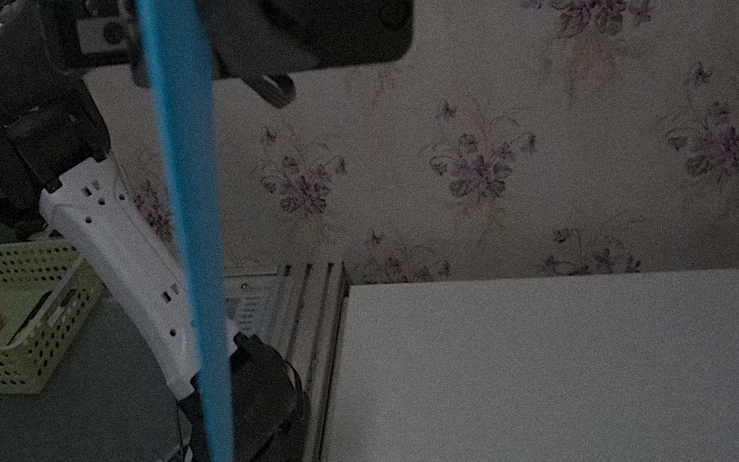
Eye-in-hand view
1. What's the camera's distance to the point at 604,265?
Its depth is about 78.3 centimetres.
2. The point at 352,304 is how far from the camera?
It's about 72.7 centimetres away.
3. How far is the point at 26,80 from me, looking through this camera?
Looks like 34.0 centimetres.
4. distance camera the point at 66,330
I'd estimate 70.0 centimetres.
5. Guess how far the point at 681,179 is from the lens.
Maybe 72.2 centimetres.
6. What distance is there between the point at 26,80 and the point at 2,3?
Estimated: 54.2 centimetres.
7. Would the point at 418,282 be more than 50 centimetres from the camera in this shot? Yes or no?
Yes
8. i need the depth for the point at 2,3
Roughly 73.0 centimetres.
